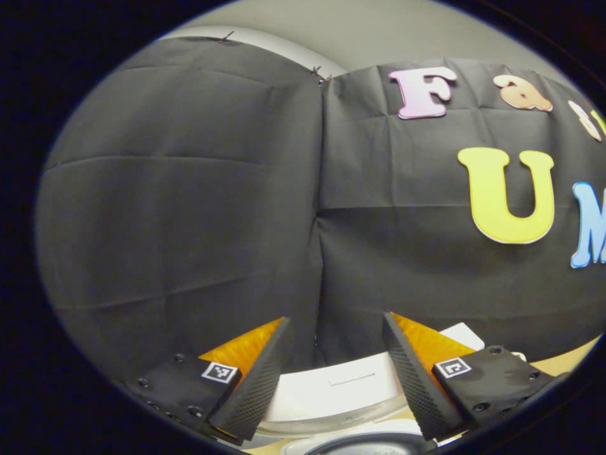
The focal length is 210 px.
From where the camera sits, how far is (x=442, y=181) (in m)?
0.485

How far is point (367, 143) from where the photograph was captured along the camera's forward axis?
2.207 ft

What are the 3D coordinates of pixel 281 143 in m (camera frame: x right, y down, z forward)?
(-0.091, -0.351, 0.687)

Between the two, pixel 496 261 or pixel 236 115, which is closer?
pixel 496 261

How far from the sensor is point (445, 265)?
1.547 feet

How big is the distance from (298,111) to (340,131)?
20.8 cm

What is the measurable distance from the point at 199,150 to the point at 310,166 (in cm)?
43.9

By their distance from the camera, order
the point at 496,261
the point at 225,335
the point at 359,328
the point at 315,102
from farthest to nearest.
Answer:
the point at 315,102 > the point at 359,328 > the point at 225,335 > the point at 496,261

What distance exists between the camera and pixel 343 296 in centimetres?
69.3

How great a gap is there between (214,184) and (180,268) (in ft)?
0.936

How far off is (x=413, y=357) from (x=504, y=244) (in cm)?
56.9

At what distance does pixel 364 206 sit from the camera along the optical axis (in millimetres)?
665

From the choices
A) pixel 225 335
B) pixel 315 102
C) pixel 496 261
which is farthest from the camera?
pixel 315 102

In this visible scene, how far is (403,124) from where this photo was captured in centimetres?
56.9

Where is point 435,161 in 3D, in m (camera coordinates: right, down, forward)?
(0.402, -0.240, 0.498)

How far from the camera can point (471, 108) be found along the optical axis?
1.257 ft

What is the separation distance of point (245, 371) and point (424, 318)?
646mm

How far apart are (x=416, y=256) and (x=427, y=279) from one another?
0.292 feet

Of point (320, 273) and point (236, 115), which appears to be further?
point (320, 273)

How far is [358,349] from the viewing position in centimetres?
65.7

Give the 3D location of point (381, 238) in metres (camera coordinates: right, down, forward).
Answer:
(0.254, 0.041, 0.618)

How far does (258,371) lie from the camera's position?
0.248ft

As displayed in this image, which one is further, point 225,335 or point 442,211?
point 225,335
